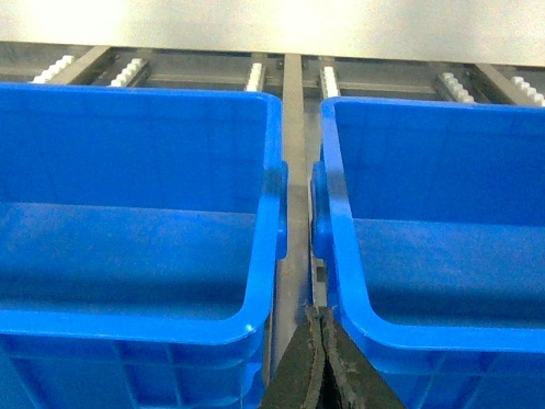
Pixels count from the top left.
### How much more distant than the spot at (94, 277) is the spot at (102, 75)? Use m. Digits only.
0.559

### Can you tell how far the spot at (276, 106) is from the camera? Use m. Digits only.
0.447

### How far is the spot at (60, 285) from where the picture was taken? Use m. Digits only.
0.461

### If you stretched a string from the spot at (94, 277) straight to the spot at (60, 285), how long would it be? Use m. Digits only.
0.035

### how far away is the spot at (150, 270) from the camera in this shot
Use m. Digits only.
0.477

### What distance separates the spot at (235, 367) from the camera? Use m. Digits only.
0.241

